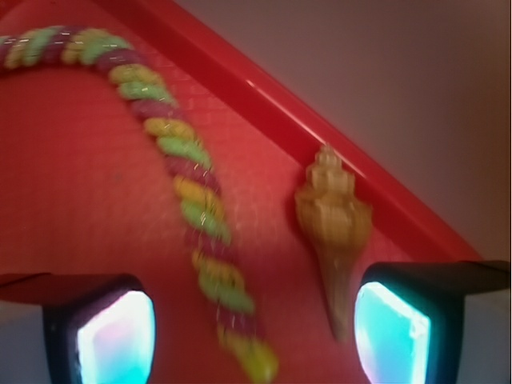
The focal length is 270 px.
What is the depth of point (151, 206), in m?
0.121
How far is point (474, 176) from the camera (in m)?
0.144
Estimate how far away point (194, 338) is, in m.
0.114
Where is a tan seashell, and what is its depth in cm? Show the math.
Location: (332, 224)
Edge pixels: (314, 248), (371, 230)
Span in the image = sqrt((371 - 314)**2 + (248 - 230)**2) = 60 px
Physical span ~ 2.5 cm
Depth = focal length * physical span / span in the image = 270 * 2.5 / 60 = 11.2 cm
